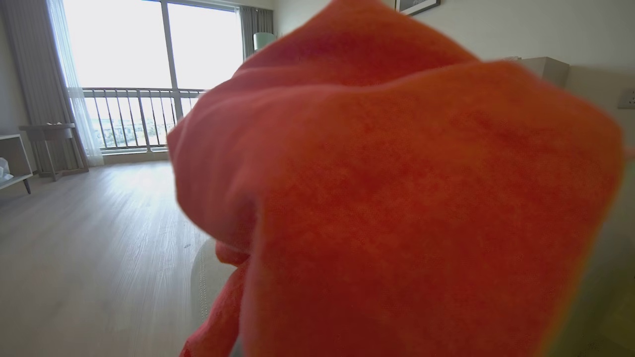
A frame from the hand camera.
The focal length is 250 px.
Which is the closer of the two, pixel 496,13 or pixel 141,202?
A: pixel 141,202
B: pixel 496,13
B
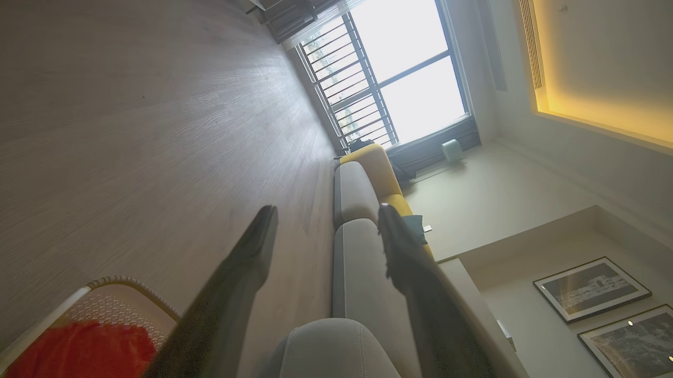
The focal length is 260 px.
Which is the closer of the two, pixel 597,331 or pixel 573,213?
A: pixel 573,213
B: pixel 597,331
B
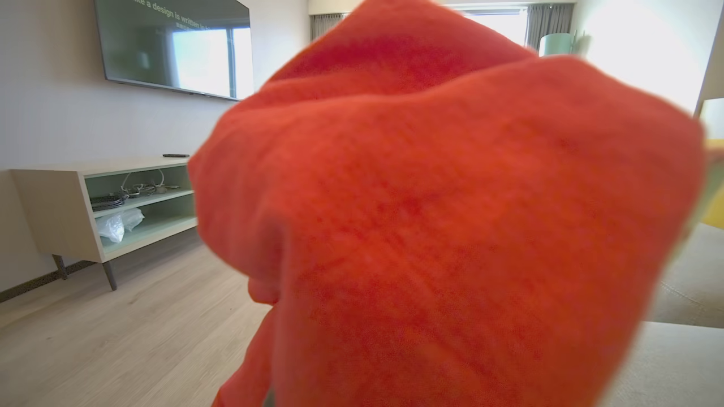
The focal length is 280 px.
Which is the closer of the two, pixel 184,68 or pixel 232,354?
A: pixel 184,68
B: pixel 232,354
B
